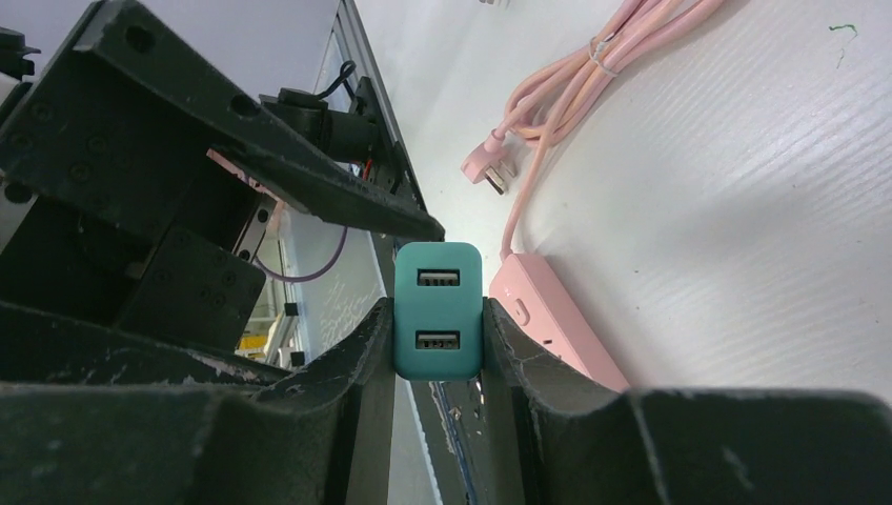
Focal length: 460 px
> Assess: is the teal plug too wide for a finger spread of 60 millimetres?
nope
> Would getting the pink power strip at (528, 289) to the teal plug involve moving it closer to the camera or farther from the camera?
closer
